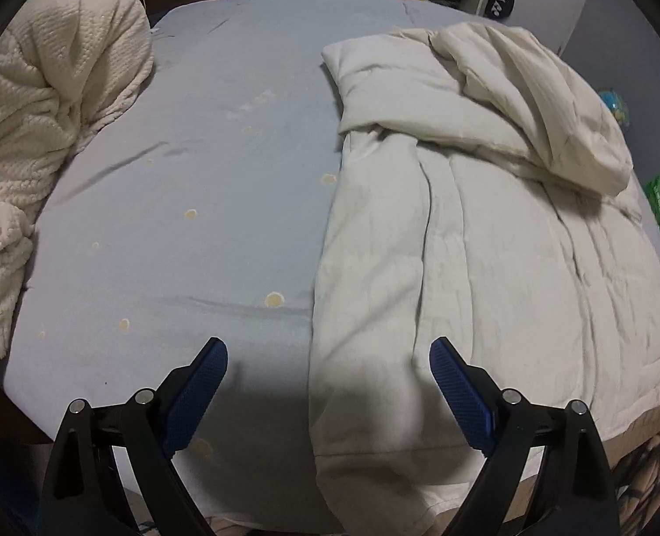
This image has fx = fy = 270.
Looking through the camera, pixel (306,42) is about 37 cm away.
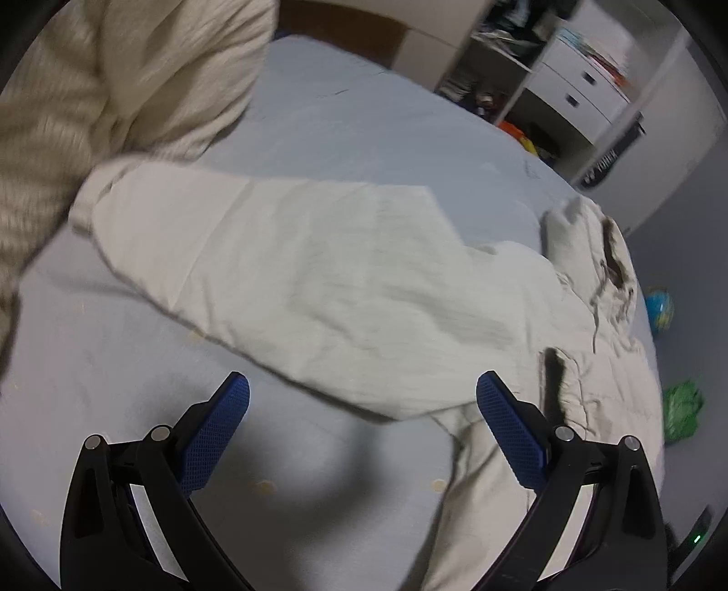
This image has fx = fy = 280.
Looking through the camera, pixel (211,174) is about 27 cm away.
